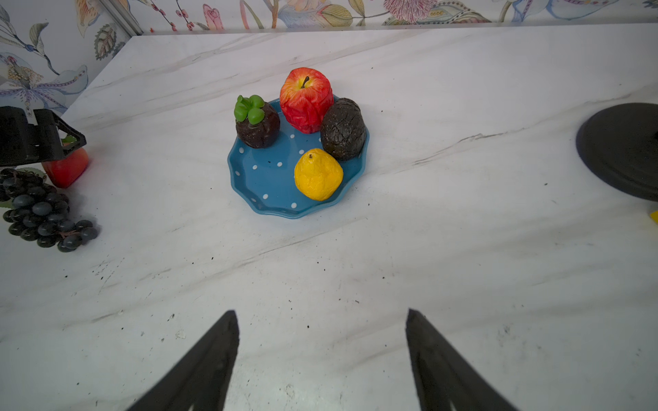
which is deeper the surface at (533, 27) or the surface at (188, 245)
The surface at (533, 27).
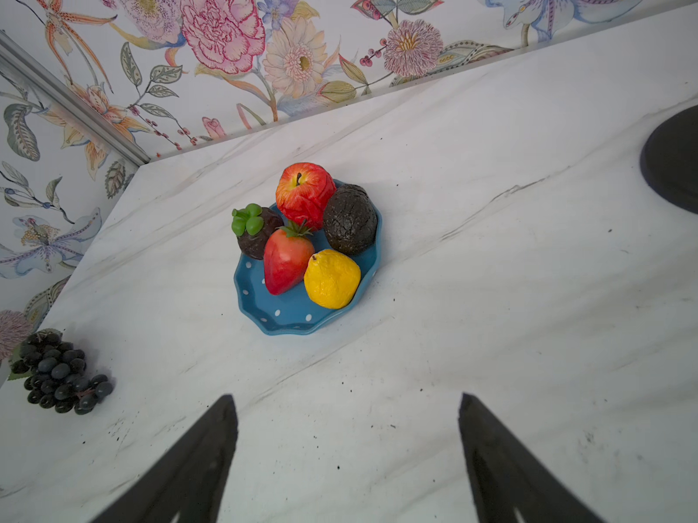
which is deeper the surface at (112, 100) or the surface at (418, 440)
The surface at (112, 100).
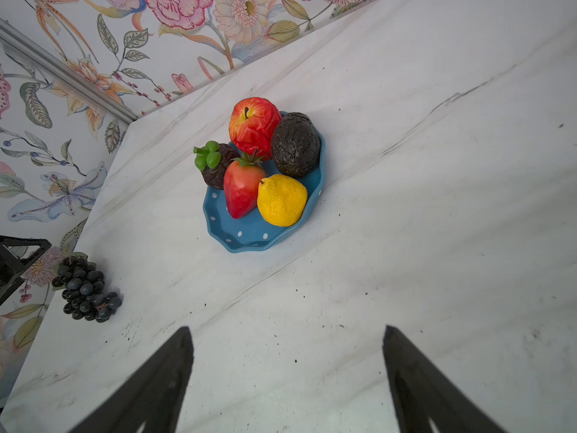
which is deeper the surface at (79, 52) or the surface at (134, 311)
The surface at (79, 52).
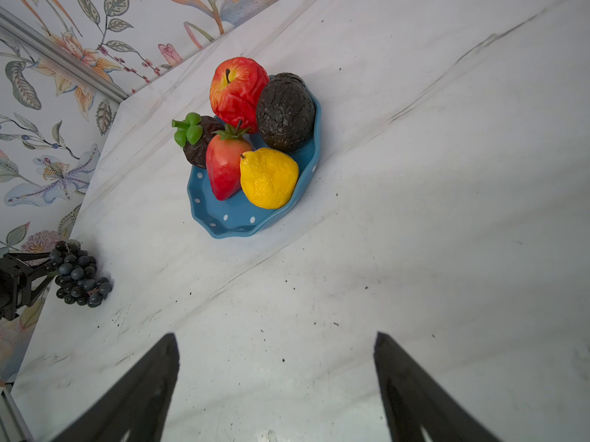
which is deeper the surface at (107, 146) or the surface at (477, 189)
The surface at (107, 146).
